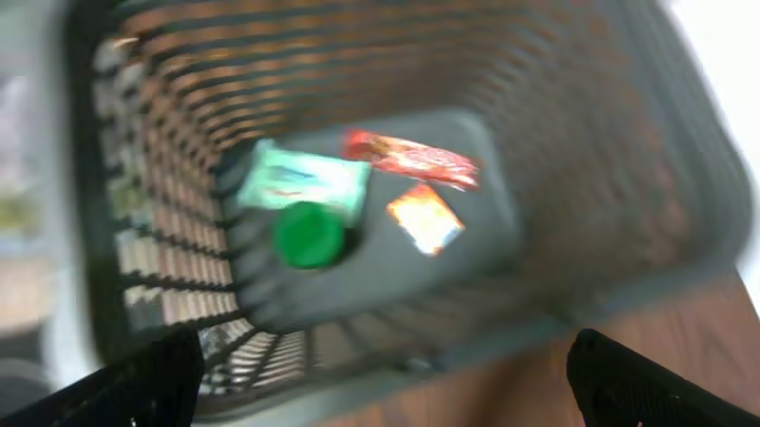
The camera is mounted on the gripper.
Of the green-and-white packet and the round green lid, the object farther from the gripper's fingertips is the green-and-white packet.
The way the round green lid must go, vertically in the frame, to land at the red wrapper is up.
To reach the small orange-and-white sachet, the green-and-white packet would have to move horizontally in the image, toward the right.
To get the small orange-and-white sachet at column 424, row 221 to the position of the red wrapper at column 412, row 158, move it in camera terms 0.5 in to the left, 3.1 in up and 1.0 in forward.
